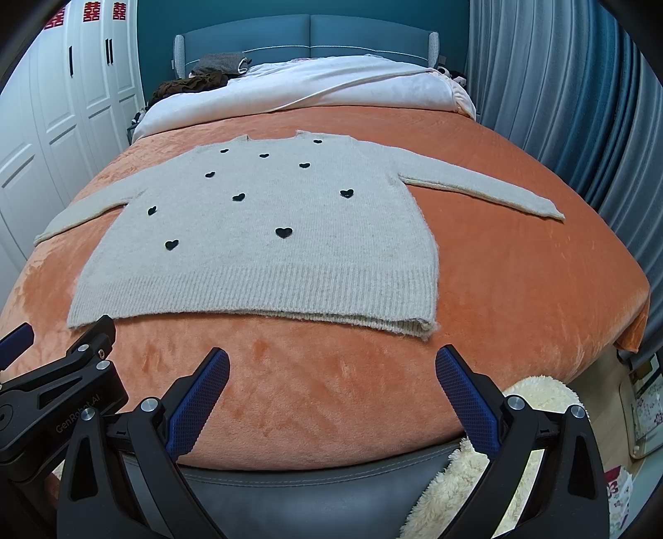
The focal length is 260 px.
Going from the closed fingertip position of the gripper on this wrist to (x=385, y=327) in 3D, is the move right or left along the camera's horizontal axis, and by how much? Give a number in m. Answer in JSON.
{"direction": "right", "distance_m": 0.046}

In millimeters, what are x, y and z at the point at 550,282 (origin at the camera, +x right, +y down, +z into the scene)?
(321, 5, 278)

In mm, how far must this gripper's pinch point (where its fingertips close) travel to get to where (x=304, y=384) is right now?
84

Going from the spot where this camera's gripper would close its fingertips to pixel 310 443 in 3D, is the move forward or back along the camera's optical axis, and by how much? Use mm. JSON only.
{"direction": "forward", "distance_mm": 36}

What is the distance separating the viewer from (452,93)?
1074mm

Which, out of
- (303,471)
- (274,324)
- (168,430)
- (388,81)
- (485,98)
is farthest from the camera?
(485,98)

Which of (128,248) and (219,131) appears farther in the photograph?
(219,131)

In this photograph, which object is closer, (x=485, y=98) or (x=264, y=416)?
(x=264, y=416)

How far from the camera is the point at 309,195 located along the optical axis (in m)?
0.363

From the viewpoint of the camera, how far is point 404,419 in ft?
0.587

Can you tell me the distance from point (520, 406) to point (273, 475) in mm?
191

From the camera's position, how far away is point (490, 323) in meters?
0.236

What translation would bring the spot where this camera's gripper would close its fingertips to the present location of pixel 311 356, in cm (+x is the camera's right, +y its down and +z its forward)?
(-1.9, 2.9, 8.0)

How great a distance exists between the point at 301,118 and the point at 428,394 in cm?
88.4

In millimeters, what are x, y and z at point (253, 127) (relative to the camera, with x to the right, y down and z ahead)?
(-258, -489, 704)

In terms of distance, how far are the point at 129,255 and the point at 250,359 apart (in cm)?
23.5

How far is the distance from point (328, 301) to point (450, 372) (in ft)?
0.507

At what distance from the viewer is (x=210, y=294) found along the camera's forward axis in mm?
234

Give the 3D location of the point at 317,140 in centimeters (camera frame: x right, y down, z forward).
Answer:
(-3.5, -31.5, 52.7)

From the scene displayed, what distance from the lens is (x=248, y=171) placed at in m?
0.422

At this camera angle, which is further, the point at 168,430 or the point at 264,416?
the point at 264,416

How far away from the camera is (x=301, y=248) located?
0.943 feet

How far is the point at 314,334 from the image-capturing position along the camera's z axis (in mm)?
223

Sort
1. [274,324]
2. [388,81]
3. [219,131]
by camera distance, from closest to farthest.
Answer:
[274,324] → [219,131] → [388,81]

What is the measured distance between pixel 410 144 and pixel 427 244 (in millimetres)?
459

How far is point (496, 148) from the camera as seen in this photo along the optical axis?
29.14 inches

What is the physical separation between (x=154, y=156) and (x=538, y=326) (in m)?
1.003
